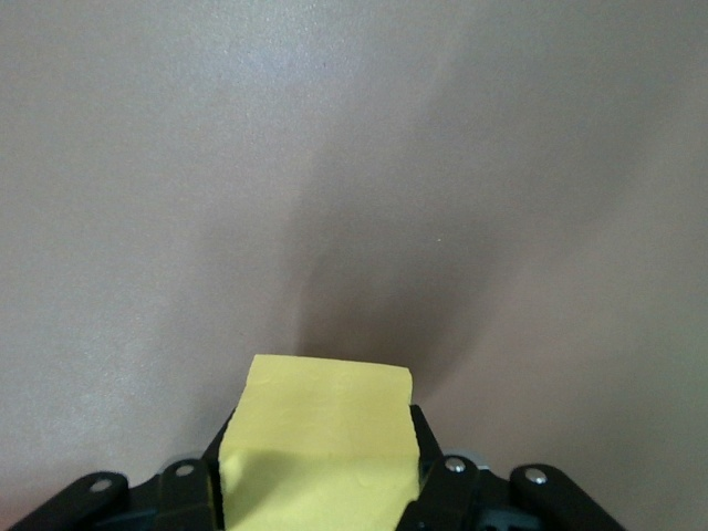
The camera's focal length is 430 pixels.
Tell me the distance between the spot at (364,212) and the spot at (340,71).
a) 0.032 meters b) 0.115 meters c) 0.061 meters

c

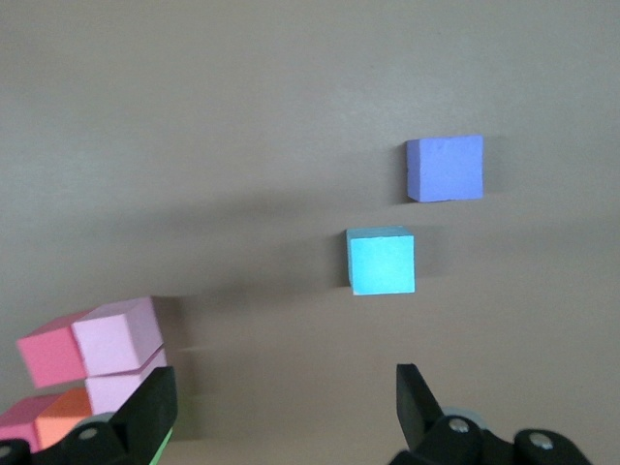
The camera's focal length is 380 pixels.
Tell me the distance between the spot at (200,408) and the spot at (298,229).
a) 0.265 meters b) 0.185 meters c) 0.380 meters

a

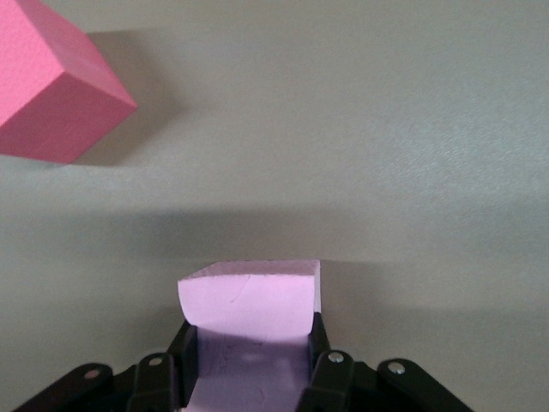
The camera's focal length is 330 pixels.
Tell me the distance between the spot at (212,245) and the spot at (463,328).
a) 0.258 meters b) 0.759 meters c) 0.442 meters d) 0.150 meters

d

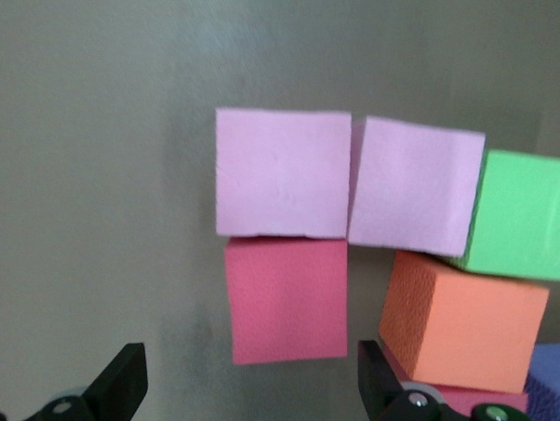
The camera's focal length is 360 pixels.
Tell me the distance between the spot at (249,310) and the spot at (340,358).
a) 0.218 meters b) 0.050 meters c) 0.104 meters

c

